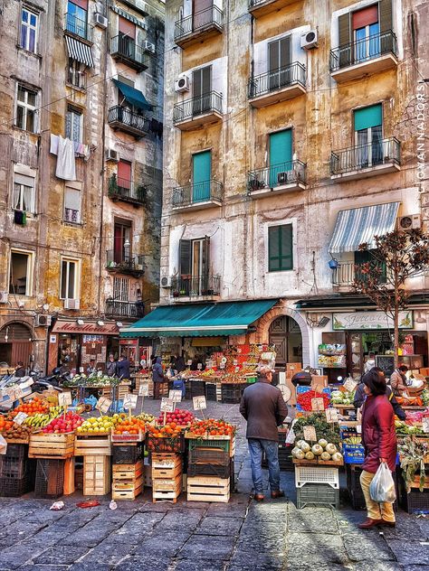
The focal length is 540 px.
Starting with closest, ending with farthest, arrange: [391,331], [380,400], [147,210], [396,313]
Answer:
[380,400] → [396,313] → [391,331] → [147,210]

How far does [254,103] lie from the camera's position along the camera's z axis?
22.5 m

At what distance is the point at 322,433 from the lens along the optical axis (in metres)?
7.53

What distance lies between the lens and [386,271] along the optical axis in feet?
53.9

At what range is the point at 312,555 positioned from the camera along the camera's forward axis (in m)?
5.50

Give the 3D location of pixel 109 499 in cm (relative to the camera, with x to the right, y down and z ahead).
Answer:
(-147, 300, 758)

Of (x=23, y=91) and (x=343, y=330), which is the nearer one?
(x=343, y=330)

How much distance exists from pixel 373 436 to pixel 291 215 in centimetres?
1586

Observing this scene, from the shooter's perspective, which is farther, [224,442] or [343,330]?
[343,330]

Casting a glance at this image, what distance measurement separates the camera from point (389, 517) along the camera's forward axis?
618cm

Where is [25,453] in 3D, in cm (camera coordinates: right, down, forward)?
(-279, 249, 797)

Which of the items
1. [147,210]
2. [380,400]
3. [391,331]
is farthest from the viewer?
[147,210]

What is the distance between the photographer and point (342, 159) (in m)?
20.2

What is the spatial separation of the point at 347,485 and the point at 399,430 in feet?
3.46

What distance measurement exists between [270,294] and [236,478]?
13495mm

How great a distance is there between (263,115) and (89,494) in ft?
60.6

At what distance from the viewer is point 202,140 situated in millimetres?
24578

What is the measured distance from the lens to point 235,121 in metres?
23.4

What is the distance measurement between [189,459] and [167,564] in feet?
7.22

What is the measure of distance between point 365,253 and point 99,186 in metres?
14.1

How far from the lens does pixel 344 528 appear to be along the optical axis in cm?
627

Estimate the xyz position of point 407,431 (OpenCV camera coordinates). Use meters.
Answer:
(2.67, 2.02, 7.45)
